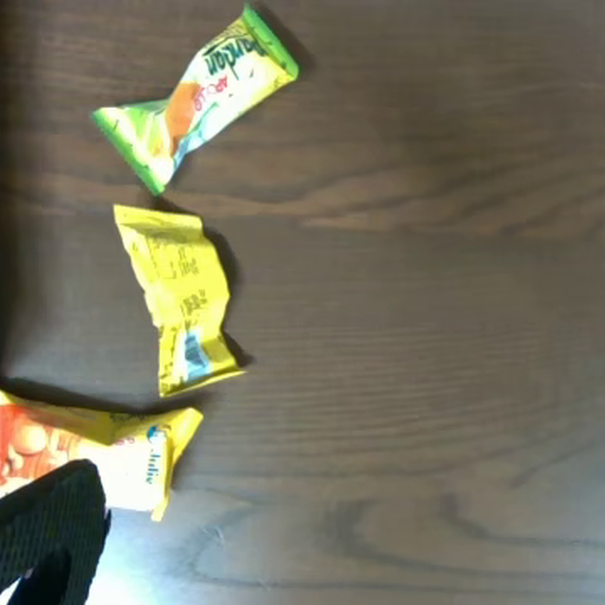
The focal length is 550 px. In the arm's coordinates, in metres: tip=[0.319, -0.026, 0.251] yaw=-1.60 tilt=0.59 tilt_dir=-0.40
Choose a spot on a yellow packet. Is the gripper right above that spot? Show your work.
Yellow packet: at (34, 436)
Going straight down, the gripper lands at: (264, 399)
Offset right in the image ≈ -0.123 m
Offset up in the image ≈ -0.017 m
Image right, in the arm's axes = (cos(yaw), sin(yaw)) = (cos(-1.60), sin(-1.60)) = (-0.029, -1.000)
Image up, in the arm's axes = (-sin(yaw), cos(yaw)) = (1.000, -0.029)
Move = offset right · image right + offset up · image up = -0.123 · (-0.029, -1.000) + (-0.017) · (1.000, -0.029) = (-0.013, 0.123) m
Target = tip + move = (0.319, -0.026) + (-0.013, 0.123) = (0.306, 0.097) m
Distance to move = √((-0.013)² + 0.123²) = 0.124 m
Lined up (within 0.02 m)? 0.124 ≥ 0.02, so no
